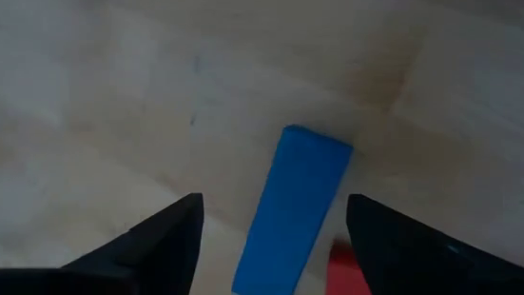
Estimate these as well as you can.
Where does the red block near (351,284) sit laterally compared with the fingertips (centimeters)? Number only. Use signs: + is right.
3.4
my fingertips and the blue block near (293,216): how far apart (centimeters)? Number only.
3.0
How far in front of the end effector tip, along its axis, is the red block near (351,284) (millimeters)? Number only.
8
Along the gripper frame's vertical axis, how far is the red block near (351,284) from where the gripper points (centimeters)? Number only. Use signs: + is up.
-4.4
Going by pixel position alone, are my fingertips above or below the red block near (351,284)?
above
